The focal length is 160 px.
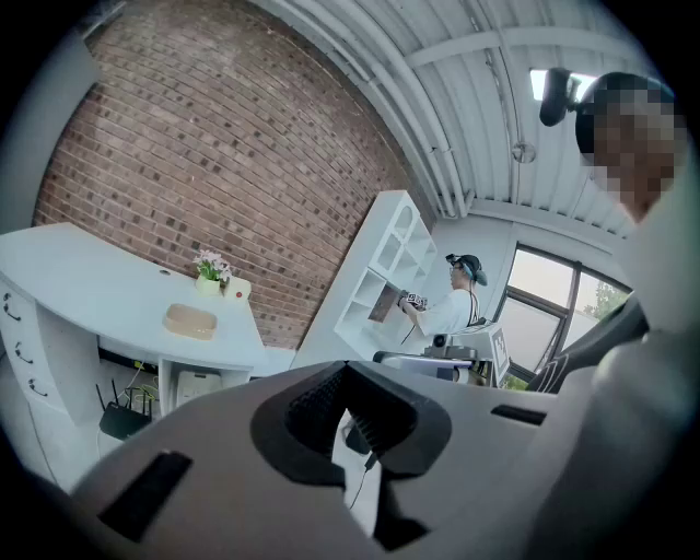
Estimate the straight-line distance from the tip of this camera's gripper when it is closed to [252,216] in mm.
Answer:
1004

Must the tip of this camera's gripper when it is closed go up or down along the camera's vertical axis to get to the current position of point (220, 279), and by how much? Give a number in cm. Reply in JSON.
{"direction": "up", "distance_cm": 5.6}

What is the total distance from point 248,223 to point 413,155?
168.1 cm

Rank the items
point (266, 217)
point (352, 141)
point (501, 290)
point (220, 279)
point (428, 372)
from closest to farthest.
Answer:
1. point (428, 372)
2. point (220, 279)
3. point (266, 217)
4. point (352, 141)
5. point (501, 290)

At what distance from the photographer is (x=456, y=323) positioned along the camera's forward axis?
2.865 ft

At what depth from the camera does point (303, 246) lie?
109.7 cm

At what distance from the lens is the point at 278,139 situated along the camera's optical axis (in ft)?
2.48

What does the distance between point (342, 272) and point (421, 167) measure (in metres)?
1.43

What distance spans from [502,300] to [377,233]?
1.59 metres

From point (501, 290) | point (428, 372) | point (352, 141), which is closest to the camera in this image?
point (428, 372)

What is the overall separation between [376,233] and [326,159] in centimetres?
63.5

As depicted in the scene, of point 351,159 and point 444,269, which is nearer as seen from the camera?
point 351,159

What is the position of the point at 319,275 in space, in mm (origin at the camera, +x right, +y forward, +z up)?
(-222, 1254, 38)

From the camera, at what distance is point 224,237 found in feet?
2.53

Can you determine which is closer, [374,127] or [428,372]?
[428,372]

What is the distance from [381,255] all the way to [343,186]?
0.59 meters

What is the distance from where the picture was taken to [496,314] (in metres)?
1.41

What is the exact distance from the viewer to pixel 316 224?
110.6cm

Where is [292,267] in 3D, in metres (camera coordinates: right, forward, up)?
(-0.385, 1.094, 0.086)

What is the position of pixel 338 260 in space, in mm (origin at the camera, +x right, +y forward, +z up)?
(-83, 1326, 155)

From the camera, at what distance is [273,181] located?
0.84 m

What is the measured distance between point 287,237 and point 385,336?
1289 millimetres

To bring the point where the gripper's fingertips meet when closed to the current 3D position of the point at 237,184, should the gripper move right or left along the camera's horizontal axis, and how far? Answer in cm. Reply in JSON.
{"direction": "left", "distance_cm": 61.0}

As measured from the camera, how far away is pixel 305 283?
1.20 meters

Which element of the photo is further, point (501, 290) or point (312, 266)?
point (501, 290)

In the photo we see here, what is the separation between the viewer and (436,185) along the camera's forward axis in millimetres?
1684

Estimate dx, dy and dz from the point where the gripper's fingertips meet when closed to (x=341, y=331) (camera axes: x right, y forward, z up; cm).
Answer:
(-5.6, 101.0, -31.0)
